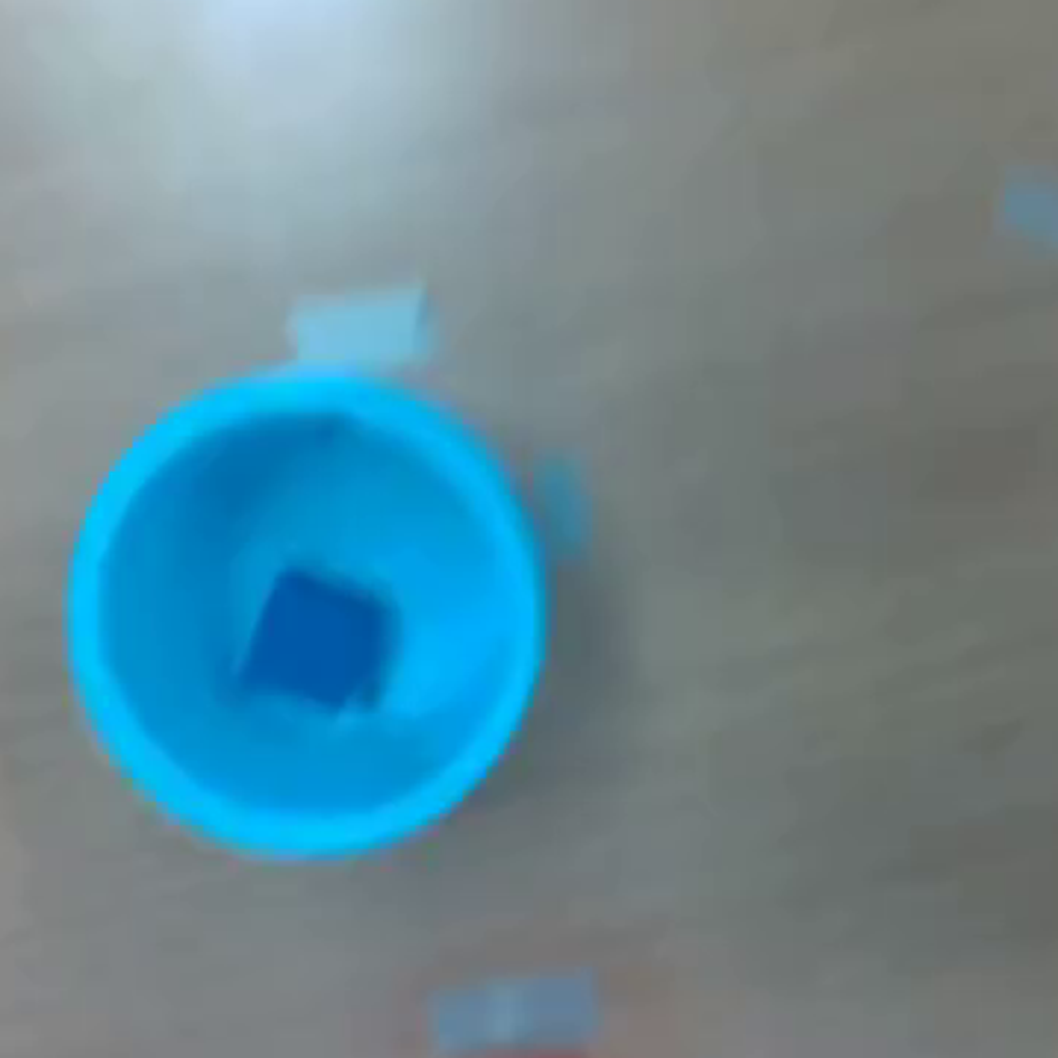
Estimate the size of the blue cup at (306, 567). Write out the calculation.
Real size ~ 10.2 cm
Opposite edges: (306, 372), (306, 856)
Size in pixels = 856 - 372 = 484 px
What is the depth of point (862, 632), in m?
0.438
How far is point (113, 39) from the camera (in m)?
0.416
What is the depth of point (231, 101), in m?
0.417
